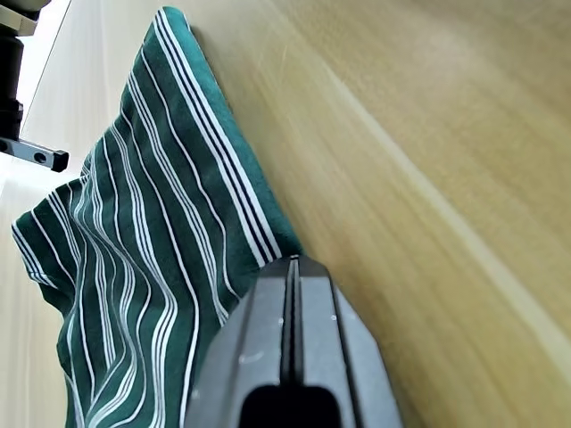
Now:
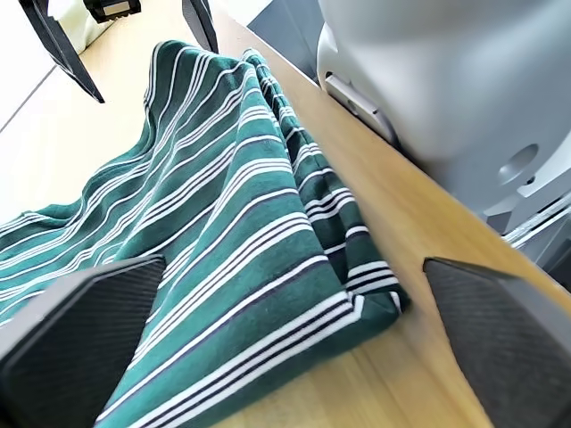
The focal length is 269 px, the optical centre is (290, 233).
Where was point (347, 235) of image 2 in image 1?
moved
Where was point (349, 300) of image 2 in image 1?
moved
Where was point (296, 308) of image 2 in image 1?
moved
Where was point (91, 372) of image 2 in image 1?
on the gripper
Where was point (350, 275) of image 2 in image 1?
moved
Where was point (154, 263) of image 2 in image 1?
moved
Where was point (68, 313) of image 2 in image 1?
on the gripper
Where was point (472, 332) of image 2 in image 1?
on the gripper
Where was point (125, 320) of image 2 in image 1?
on the gripper
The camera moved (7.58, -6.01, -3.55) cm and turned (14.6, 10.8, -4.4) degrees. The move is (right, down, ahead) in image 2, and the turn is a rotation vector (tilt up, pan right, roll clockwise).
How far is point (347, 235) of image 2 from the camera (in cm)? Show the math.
In image 1: it moved, so can't triangulate
Estimated depth ≈ 9.9 cm
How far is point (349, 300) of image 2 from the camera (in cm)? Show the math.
In image 1: it moved, so can't triangulate
Estimated depth ≈ 7.4 cm
